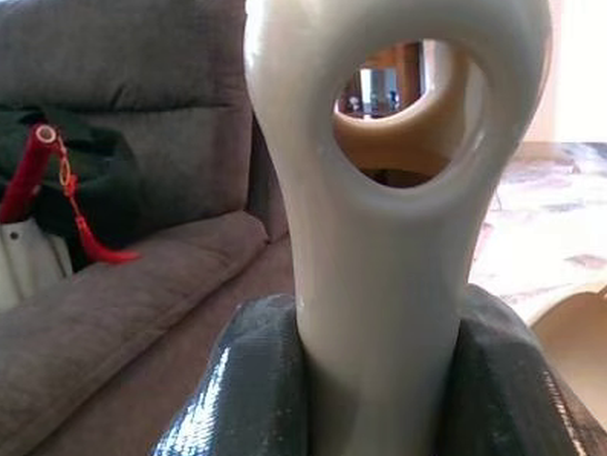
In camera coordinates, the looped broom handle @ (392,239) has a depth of 6 centimetres.
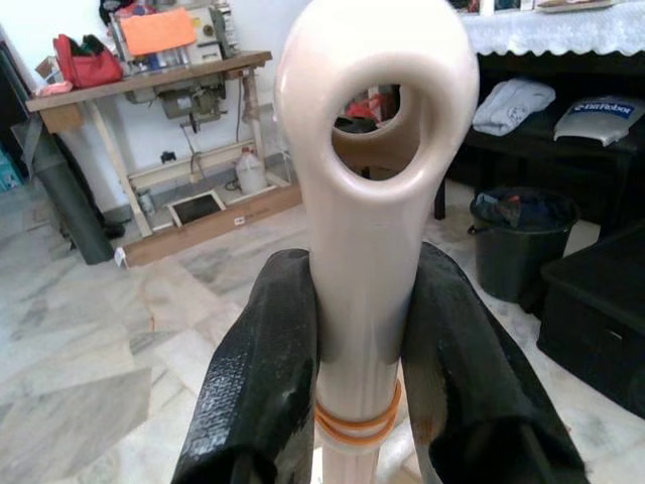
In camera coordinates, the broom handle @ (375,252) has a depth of 7 centimetres.
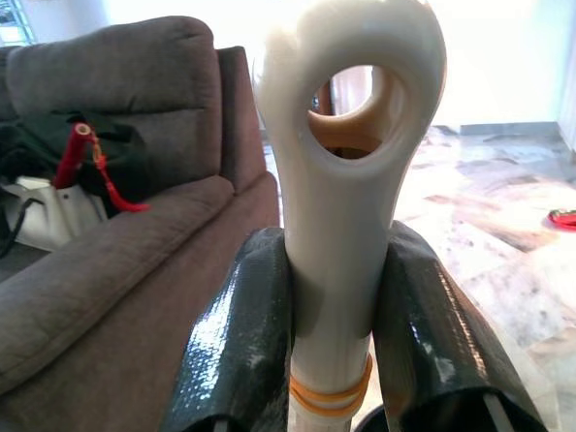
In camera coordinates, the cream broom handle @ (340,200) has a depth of 7 centimetres.
